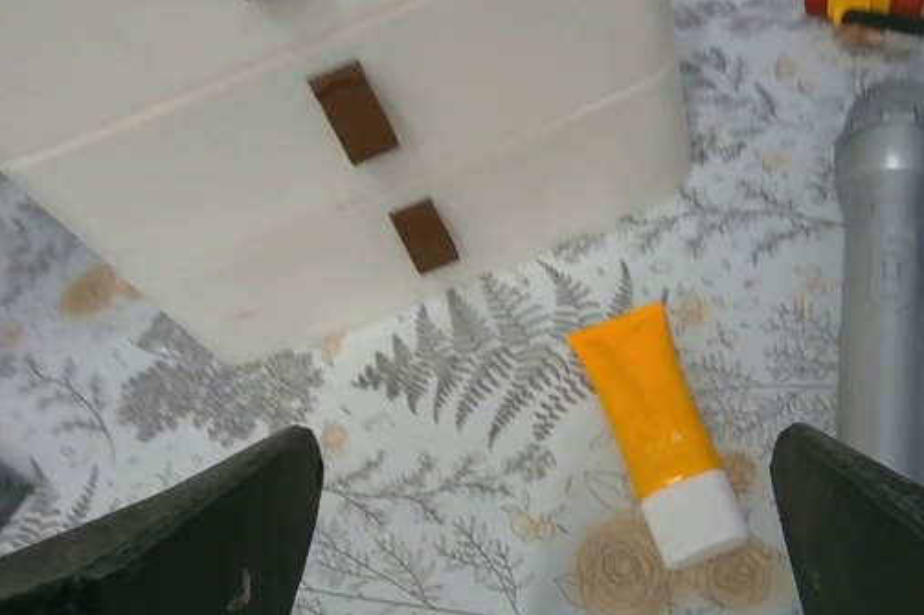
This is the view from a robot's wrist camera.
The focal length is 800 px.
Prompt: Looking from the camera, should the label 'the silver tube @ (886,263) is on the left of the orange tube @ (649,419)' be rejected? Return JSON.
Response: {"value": "yes"}

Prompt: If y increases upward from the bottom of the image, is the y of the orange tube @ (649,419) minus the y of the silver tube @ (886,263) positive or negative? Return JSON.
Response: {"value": "negative"}

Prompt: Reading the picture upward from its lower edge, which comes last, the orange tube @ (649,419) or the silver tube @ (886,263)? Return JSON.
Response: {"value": "the silver tube"}

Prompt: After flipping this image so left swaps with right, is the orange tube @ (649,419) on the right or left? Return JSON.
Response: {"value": "left"}

